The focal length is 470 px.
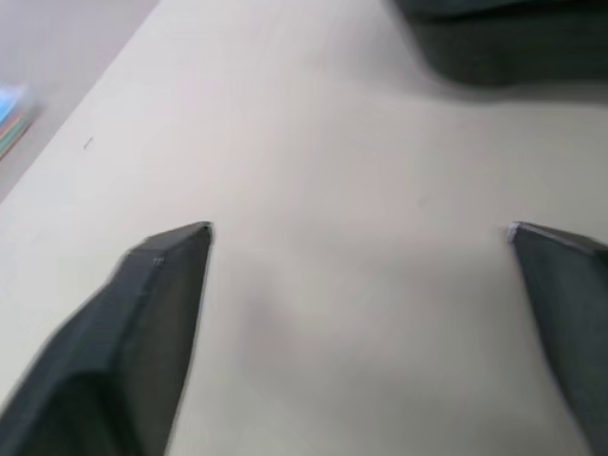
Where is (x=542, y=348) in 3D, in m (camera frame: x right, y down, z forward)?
(0.045, 0.023, 0.088)

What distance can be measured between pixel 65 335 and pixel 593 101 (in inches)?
4.56

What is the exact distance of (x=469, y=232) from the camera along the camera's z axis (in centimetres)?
10.2

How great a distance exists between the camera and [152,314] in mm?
69

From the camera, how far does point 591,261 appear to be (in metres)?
0.072

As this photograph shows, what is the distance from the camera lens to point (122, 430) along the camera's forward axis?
66 millimetres

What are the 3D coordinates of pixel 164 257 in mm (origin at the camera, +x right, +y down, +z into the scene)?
(-22, 5, 76)

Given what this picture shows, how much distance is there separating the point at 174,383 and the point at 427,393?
4.7cm

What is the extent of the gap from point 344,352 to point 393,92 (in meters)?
0.074

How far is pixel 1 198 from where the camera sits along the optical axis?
0.817 ft

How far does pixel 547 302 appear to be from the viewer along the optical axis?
8.6cm

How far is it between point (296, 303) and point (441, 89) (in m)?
0.070

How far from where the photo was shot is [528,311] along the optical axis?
0.294 feet

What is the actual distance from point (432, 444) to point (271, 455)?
0.033 meters

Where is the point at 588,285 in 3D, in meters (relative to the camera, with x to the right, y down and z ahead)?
(0.045, 0.009, 0.072)

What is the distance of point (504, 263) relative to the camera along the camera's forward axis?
0.096 metres

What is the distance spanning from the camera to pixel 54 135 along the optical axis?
0.848ft
